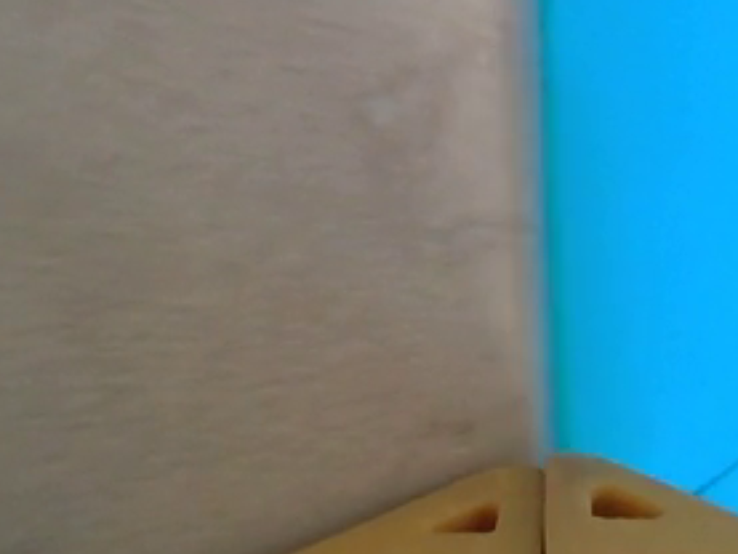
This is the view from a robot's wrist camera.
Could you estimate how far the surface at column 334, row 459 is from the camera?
roughly 8.2 centimetres
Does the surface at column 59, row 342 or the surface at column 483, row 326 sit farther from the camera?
the surface at column 483, row 326
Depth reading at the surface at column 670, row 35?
roughly 8.8 centimetres
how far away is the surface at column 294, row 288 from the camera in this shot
roughly 7.6 centimetres
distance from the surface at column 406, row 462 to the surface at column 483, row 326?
roughly 1.2 centimetres
